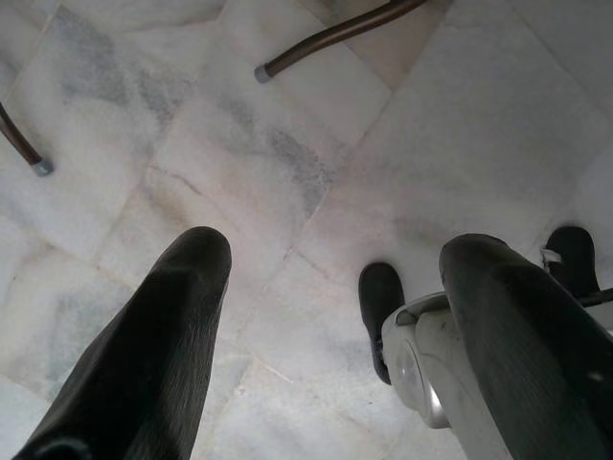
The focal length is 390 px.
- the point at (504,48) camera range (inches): 23.6
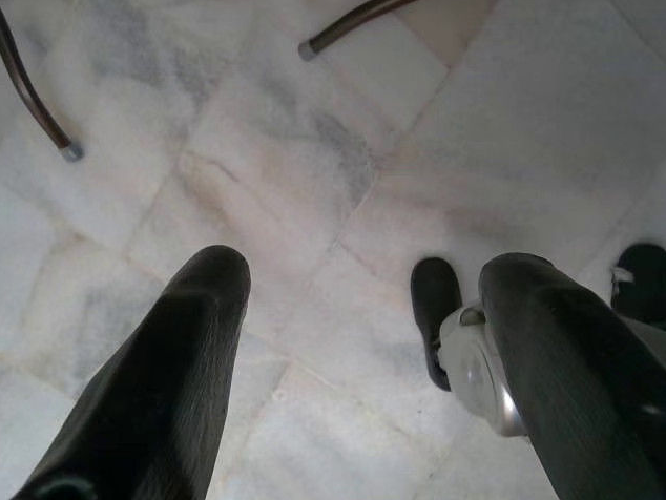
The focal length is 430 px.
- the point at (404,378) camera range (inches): 24.7
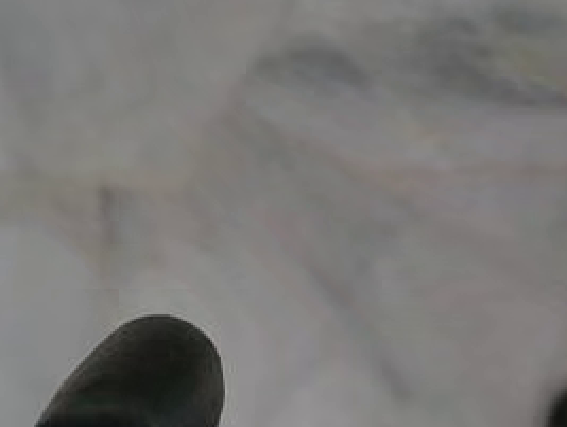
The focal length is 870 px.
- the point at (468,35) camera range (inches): 25.3
